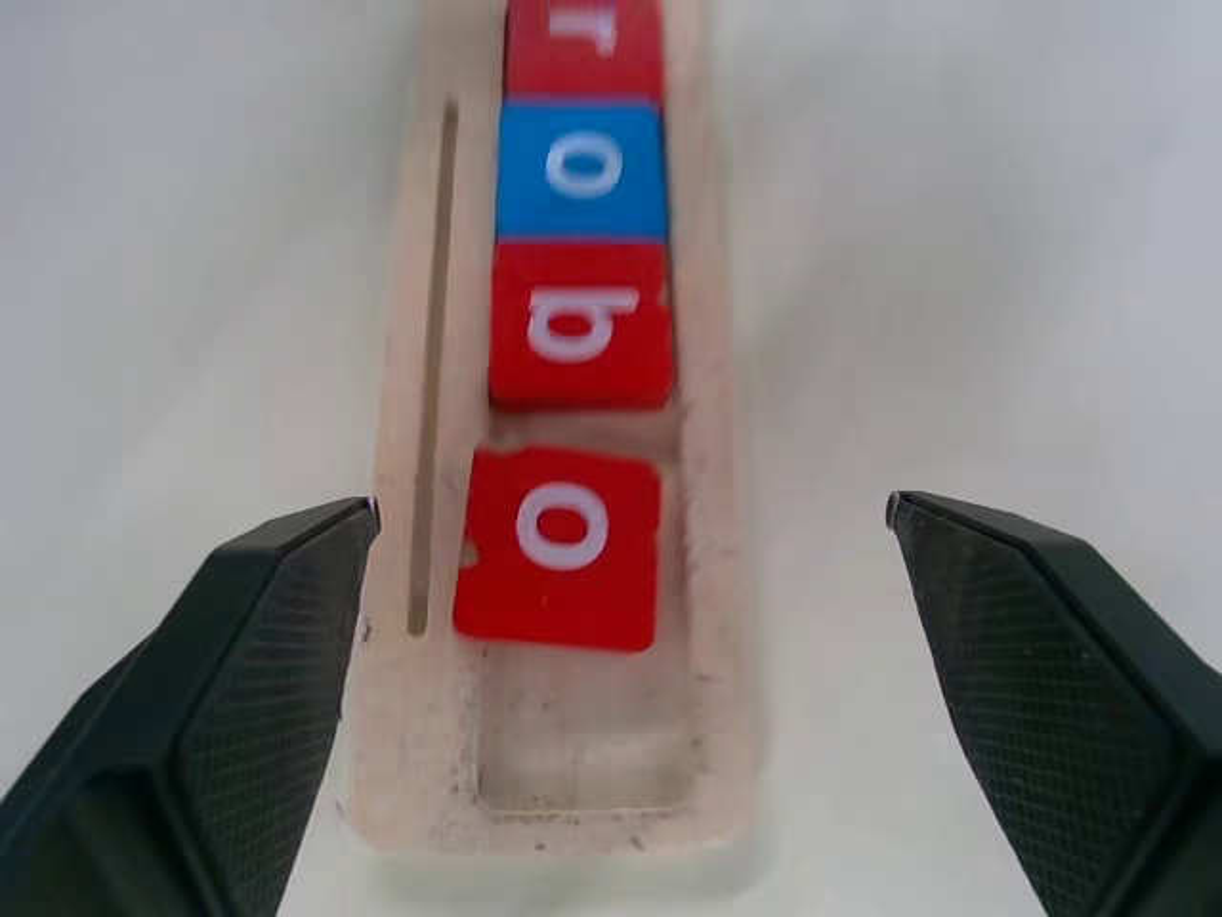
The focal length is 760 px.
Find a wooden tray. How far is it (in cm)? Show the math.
Position in the image: (489, 746)
Opposite edges: (380, 426), (732, 426)
Span in the image = 732 - 380 = 352 px
Real span: about 6.3 cm
Depth = focal length * real span / span in the image = 760 * 6.3 / 352 = 13.6 cm
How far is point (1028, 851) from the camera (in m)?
0.074
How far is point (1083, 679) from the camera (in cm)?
6.4
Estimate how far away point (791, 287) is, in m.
0.159
